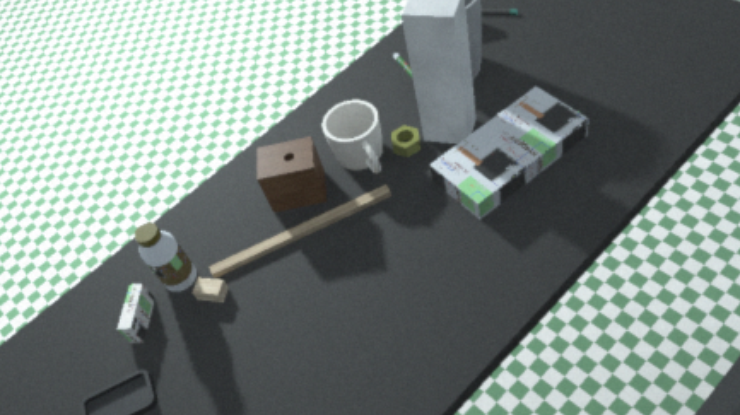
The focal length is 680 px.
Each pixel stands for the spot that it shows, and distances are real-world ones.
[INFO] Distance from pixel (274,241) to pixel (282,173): 94 mm
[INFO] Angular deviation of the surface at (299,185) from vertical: 0 degrees
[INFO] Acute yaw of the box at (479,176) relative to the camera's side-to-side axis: 38 degrees
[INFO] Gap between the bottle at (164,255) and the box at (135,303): 20 mm
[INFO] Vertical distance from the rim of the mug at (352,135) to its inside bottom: 63 mm
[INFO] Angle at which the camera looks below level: 51 degrees
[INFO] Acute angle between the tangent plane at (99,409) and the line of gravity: 89 degrees
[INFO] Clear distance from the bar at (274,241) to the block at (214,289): 12 mm
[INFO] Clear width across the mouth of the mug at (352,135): 70 mm
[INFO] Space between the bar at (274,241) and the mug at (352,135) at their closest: 19 mm
